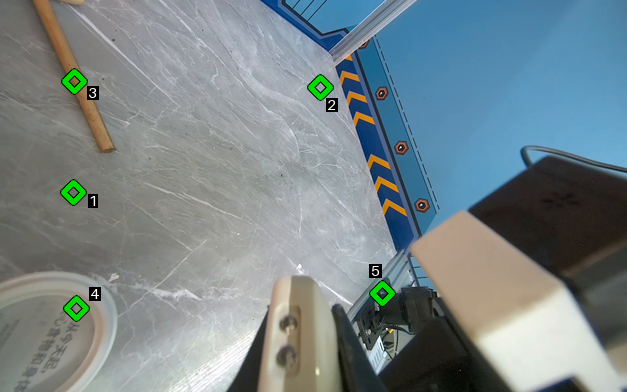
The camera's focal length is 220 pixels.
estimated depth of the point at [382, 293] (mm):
529
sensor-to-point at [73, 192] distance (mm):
198
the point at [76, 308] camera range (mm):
133
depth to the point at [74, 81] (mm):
211
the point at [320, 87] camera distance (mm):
659
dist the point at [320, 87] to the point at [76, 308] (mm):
663
